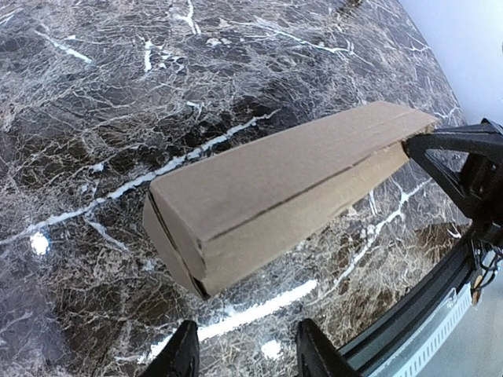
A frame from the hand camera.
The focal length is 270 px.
jaw tip to the cardboard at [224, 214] distance ... 47 mm
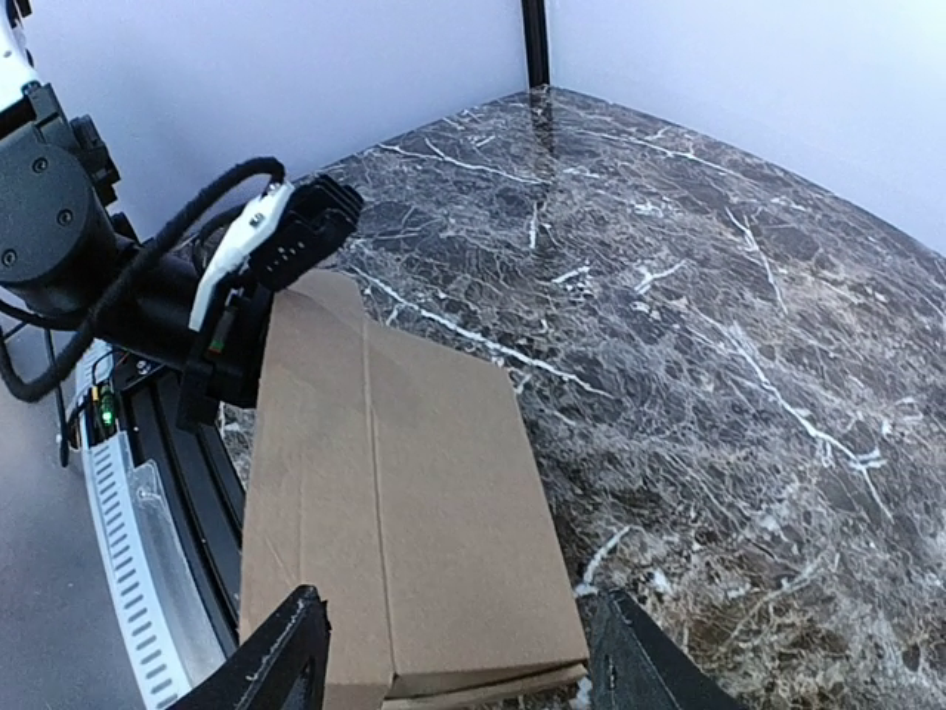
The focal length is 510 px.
jaw tip to the cardboard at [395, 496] distance ... 106 mm
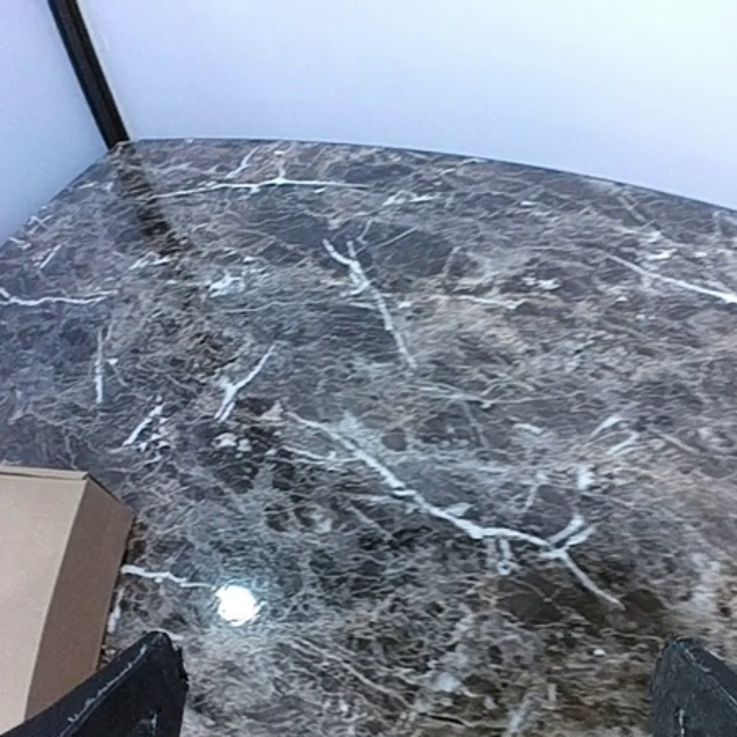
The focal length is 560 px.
jaw tip to the cardboard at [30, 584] distance ... 256 mm
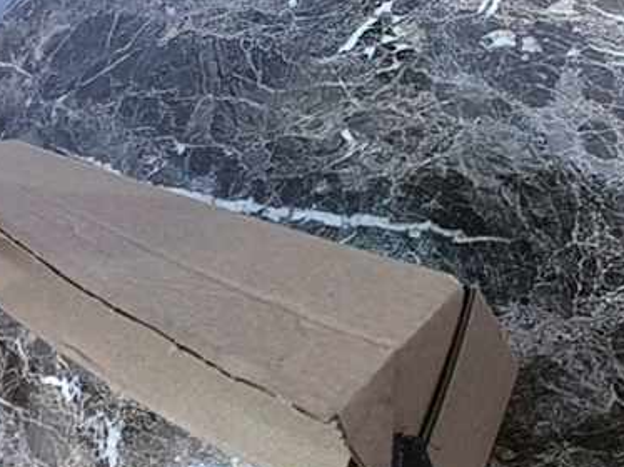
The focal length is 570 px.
jaw tip to the cardboard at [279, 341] distance ... 31 mm
